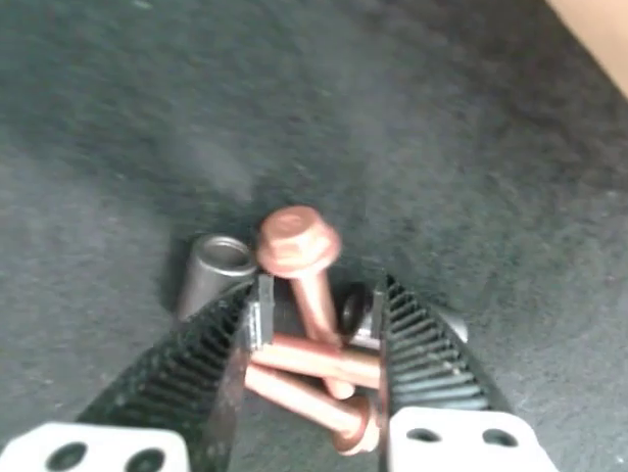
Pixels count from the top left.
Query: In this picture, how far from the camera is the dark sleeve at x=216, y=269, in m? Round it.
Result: Approx. 0.13 m
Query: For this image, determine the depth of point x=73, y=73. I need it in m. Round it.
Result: Approx. 0.11 m
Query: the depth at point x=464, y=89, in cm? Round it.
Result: Approx. 11 cm
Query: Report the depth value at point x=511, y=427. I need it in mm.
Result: Approx. 79 mm
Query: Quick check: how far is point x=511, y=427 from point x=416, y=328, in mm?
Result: Approx. 30 mm
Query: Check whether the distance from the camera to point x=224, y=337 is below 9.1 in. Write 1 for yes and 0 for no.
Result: 1
